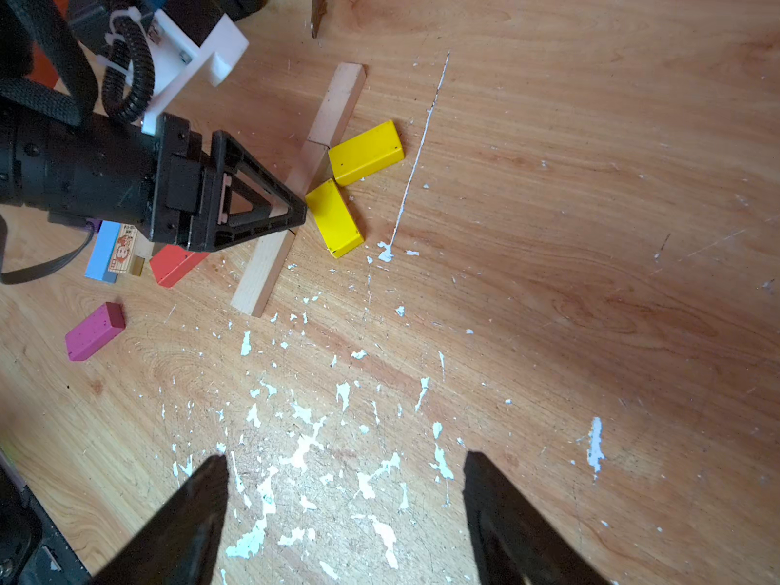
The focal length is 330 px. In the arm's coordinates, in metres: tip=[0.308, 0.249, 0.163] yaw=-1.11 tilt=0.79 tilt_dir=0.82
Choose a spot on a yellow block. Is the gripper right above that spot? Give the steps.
Yellow block: at (371, 151)
Where the gripper would land: (418, 420)
Offset right in the picture ≈ -0.027 m
Offset up in the picture ≈ 0.195 m
Picture right, in the arm's axes = (cos(yaw), sin(yaw)) = (cos(-1.11), sin(-1.11)) = (0.445, -0.896)
Picture up, in the arm's axes = (-sin(yaw), cos(yaw)) = (0.896, 0.445)
Move = offset right × picture right + offset up × picture up = -0.027 × (0.445, -0.896) + 0.195 × (0.896, 0.445) = (0.163, 0.111) m
New position = tip + move = (0.308, 0.249) + (0.163, 0.111) = (0.471, 0.360) m
Length of the move = √(0.163² + 0.111²) = 0.197 m
Lined up (within 0.02 m)? 0.197 ≥ 0.02, so no
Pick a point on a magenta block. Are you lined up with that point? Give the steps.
Magenta block: at (105, 323)
Where the gripper would land: (418, 420)
Offset right in the picture ≈ -0.300 m
Offset up in the picture ≈ 0.073 m
Picture right, in the arm's axes = (cos(yaw), sin(yaw)) = (cos(-1.11), sin(-1.11)) = (0.445, -0.896)
Picture up, in the arm's axes = (-sin(yaw), cos(yaw)) = (0.896, 0.445)
Move = offset right × picture right + offset up × picture up = -0.300 × (0.445, -0.896) + 0.073 × (0.896, 0.445) = (-0.068, 0.301) m
New position = tip + move = (0.308, 0.249) + (-0.068, 0.301) = (0.240, 0.550) m
Length of the move = √((-0.068)² + 0.301²) = 0.309 m
Lined up (within 0.02 m)? 0.309 ≥ 0.02, so no
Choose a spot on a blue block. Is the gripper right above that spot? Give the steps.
Blue block: at (98, 264)
Where the gripper would land: (418, 420)
Offset right in the picture ≈ -0.327 m
Offset up in the picture ≈ 0.132 m
Picture right, in the arm's axes = (cos(yaw), sin(yaw)) = (cos(-1.11), sin(-1.11)) = (0.445, -0.896)
Picture up, in the arm's axes = (-sin(yaw), cos(yaw)) = (0.896, 0.445)
Move = offset right × picture right + offset up × picture up = -0.327 × (0.445, -0.896) + 0.132 × (0.896, 0.445) = (-0.027, 0.352) m
New position = tip + move = (0.308, 0.249) + (-0.027, 0.352) = (0.281, 0.601) m
Length of the move = √((-0.027)² + 0.352²) = 0.353 m
Lined up (within 0.02 m)? 0.353 ≥ 0.02, so no
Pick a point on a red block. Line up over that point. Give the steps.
Red block: at (173, 263)
Where the gripper would land: (418, 420)
Offset right in the picture ≈ -0.223 m
Offset up in the picture ≈ 0.124 m
Picture right, in the arm's axes = (cos(yaw), sin(yaw)) = (cos(-1.11), sin(-1.11)) = (0.445, -0.896)
Picture up, in the arm's axes = (-sin(yaw), cos(yaw)) = (0.896, 0.445)
Move = offset right × picture right + offset up × picture up = -0.223 × (0.445, -0.896) + 0.124 × (0.896, 0.445) = (0.012, 0.255) m
New position = tip + move = (0.308, 0.249) + (0.012, 0.255) = (0.320, 0.504) m
Length of the move = √(0.012² + 0.255²) = 0.255 m
Lined up before the move (within 0.02 m)? 0.255 ≥ 0.02, so no
